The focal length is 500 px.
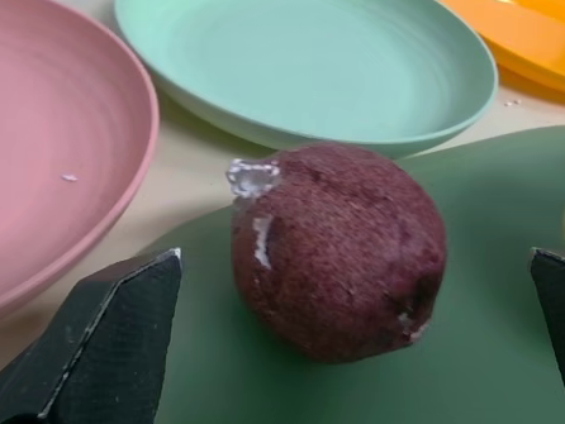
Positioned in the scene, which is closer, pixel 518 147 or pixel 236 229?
pixel 236 229

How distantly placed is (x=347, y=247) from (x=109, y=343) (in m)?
0.065

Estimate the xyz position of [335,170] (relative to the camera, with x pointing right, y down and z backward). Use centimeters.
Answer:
(1.4, -1.1, -13.3)

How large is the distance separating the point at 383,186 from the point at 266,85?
0.430 feet

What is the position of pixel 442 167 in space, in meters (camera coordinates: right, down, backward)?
(0.073, -0.020, -0.224)

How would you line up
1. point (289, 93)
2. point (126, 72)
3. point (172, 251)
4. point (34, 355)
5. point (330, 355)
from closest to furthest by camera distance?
point (34, 355) → point (172, 251) → point (330, 355) → point (126, 72) → point (289, 93)

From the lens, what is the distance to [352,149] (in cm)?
14.2

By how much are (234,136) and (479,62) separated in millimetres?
148

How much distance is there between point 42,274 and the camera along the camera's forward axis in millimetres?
129

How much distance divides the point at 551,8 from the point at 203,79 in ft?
1.066

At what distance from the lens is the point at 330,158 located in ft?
0.447

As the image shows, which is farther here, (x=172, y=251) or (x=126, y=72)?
(x=126, y=72)

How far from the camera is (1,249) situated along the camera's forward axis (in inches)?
6.07

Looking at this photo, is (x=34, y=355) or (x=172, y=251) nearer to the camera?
(x=34, y=355)

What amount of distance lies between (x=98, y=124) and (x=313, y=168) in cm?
10.4

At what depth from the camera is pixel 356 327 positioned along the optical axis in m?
0.119

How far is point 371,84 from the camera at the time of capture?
10.47 inches

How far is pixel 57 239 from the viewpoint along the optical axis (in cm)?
15.9

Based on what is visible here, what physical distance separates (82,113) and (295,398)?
0.139 metres

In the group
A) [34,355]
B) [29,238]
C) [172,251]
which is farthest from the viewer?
[29,238]

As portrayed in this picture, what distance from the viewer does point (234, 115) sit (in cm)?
19.4

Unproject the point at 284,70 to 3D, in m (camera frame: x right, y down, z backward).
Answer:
(0.001, -0.073, -0.258)

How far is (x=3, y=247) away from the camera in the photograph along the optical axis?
0.509ft
